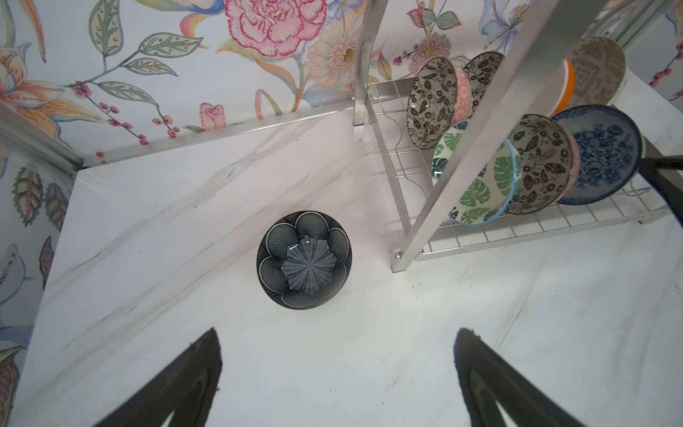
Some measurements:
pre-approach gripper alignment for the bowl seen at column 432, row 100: right by 6.0 inches, then up by 2.3 inches
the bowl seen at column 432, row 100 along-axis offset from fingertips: 14.1 inches
